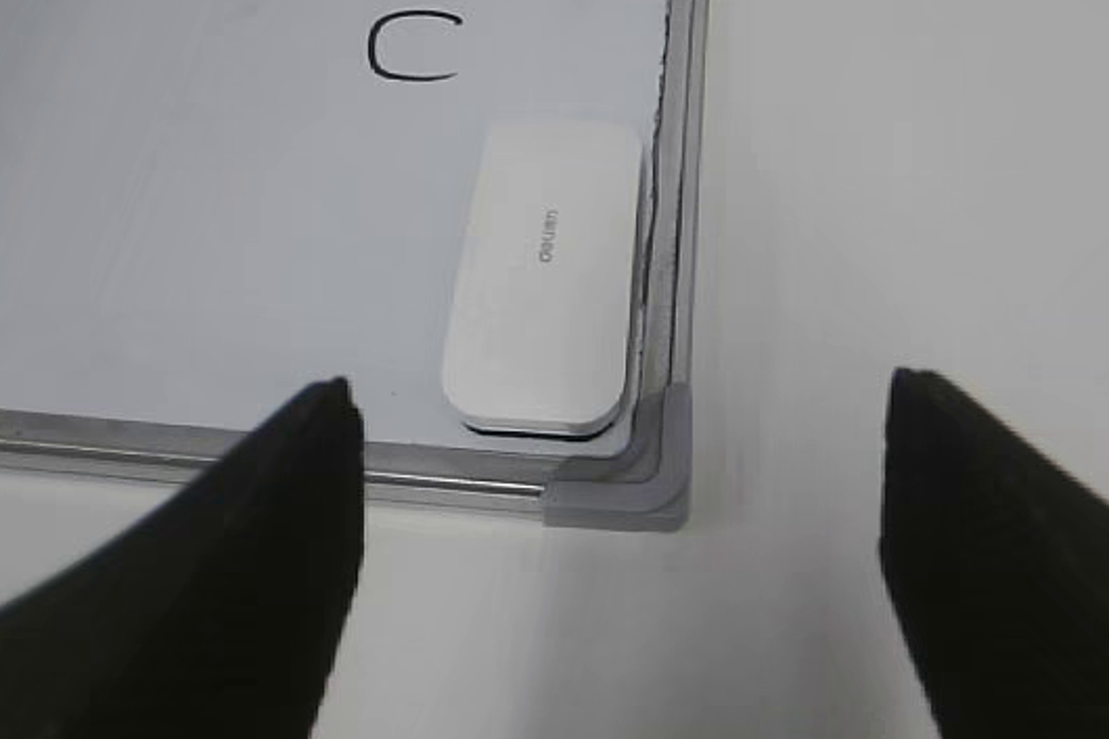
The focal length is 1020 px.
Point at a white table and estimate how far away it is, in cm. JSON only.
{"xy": [961, 145], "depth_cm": 43.6}
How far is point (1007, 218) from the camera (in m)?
0.41
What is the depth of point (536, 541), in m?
0.33
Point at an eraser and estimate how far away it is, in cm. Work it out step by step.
Location: (545, 277)
Opposite edges: (458, 266), (635, 286)
Span in pixels = sqrt((635 - 458)^2 + (286 - 266)^2) = 178 px
Physical span ≈ 6.3 cm
Distance from the camera = focal length * physical span / span in pixels = 1020 * 6.3 / 178 = 36.1 cm
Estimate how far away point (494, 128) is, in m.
0.41
